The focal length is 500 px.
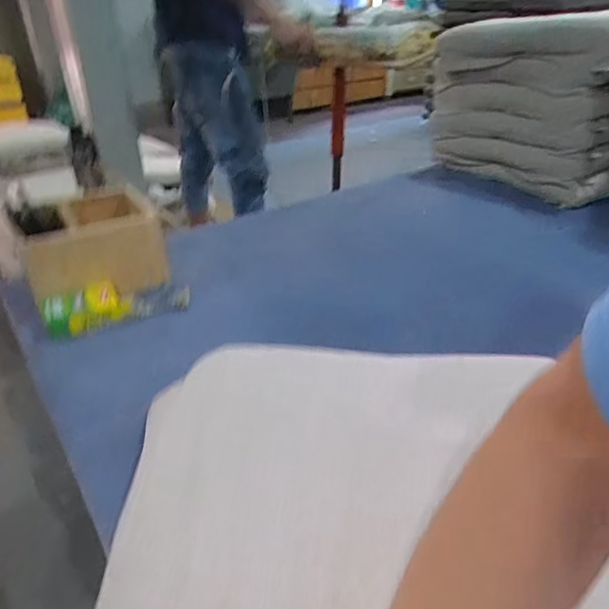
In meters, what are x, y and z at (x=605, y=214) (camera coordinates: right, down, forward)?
(0.690, -0.207, 1.145)

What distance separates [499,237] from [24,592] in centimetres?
141.3

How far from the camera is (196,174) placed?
5.751 ft

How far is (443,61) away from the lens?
123.6 centimetres

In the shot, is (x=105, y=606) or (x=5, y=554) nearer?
(x=105, y=606)

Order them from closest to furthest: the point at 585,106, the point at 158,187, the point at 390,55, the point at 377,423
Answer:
1. the point at 377,423
2. the point at 585,106
3. the point at 390,55
4. the point at 158,187

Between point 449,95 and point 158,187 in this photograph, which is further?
point 158,187

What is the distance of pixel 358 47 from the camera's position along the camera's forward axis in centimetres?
143.4

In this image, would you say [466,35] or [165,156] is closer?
[466,35]

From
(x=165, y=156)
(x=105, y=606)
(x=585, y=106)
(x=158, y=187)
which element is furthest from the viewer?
(x=165, y=156)

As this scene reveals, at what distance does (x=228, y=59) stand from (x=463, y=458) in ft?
4.16

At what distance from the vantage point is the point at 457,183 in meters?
1.30

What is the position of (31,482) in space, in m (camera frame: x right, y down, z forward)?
(-0.785, 0.513, 1.438)

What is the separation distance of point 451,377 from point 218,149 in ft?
3.66

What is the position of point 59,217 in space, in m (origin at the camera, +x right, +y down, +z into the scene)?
(-0.424, -0.151, 0.864)

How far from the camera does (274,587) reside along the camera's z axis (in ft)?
1.28

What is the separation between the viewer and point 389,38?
1420 mm

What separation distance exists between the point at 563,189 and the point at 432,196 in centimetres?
29.4

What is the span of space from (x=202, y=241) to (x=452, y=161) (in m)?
0.76

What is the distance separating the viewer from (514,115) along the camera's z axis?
1.18m

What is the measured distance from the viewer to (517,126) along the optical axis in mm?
1183

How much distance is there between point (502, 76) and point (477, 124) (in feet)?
0.44

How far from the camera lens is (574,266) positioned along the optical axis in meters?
1.10
